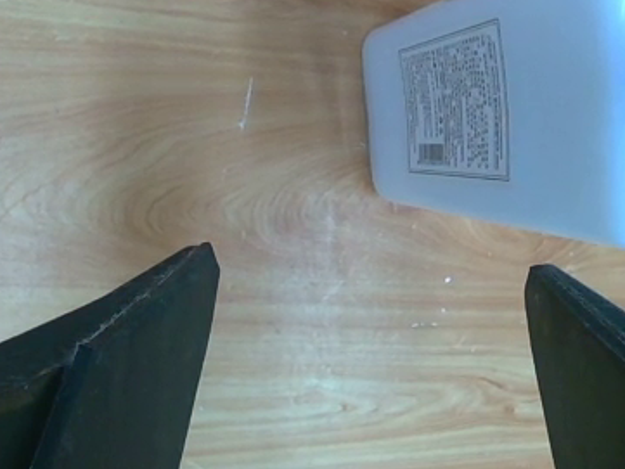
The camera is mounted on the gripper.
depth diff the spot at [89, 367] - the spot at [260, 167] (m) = -0.196
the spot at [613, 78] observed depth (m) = 0.144
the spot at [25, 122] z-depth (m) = 0.259
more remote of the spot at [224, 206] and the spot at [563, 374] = spot at [224, 206]
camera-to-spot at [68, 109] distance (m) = 0.263
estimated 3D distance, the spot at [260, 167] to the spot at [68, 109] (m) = 0.077
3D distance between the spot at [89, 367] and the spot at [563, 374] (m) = 0.080
